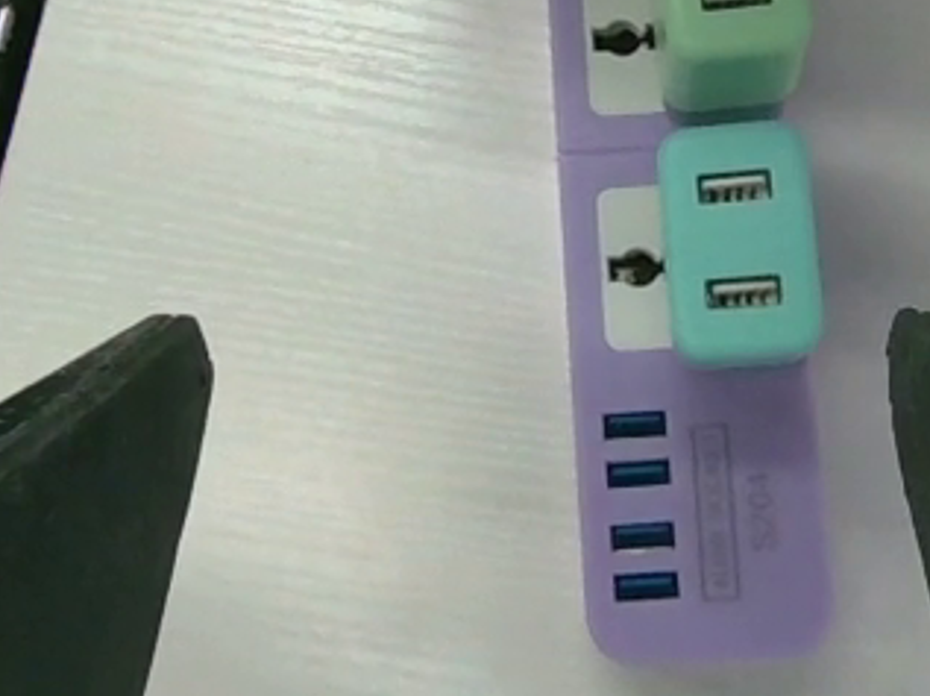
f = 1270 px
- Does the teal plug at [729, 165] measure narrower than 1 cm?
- no
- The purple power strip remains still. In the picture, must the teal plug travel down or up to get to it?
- down
